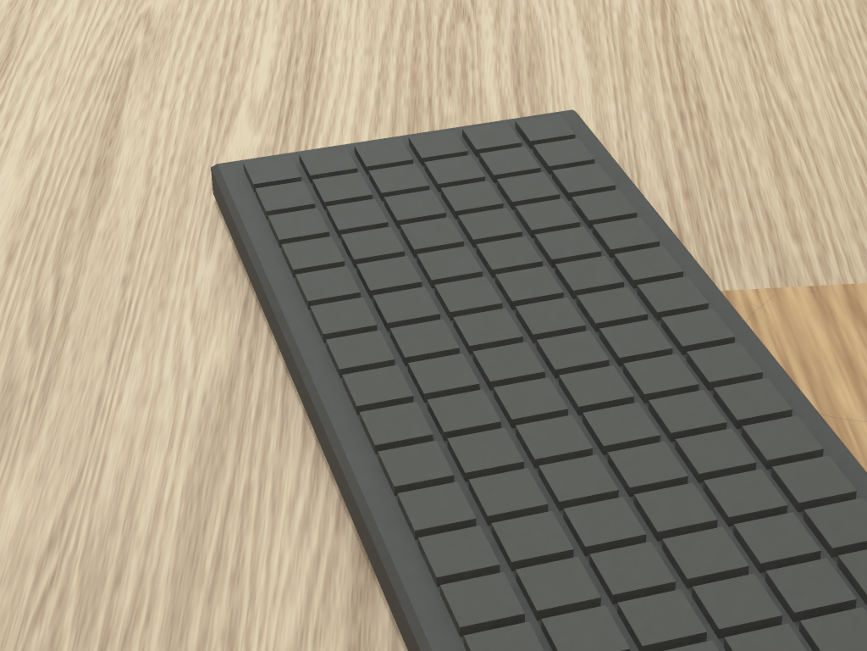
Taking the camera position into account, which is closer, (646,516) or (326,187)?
(646,516)

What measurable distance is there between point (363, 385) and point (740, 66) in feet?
0.894

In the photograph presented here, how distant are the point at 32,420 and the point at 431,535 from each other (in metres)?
0.139

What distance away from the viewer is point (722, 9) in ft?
2.644

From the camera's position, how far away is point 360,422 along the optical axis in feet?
1.784

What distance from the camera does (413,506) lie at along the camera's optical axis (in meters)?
0.507

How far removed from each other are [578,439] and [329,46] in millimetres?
300

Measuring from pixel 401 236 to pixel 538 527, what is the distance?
0.510 feet

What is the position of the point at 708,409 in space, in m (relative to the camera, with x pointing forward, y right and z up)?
(0.540, 0.074, -0.023)

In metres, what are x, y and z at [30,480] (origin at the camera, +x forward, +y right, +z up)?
(0.549, -0.110, -0.042)

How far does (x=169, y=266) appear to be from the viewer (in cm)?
64.4

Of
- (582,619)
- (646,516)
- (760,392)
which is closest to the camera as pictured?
(582,619)

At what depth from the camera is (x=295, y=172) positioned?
0.660 metres

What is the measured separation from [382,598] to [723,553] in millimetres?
86

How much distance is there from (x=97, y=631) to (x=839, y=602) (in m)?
0.180

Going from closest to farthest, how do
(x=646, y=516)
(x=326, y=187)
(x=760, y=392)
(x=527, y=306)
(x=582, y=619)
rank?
(x=582, y=619) → (x=646, y=516) → (x=760, y=392) → (x=527, y=306) → (x=326, y=187)

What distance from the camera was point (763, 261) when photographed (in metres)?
0.639

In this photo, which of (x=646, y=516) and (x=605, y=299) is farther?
(x=605, y=299)

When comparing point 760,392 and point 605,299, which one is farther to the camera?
point 605,299

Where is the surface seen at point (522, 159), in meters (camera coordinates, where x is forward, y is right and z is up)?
(0.664, 0.030, 0.055)

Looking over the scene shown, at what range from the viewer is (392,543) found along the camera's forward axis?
499 millimetres

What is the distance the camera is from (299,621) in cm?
49.7

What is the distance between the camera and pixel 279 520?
20.92 inches
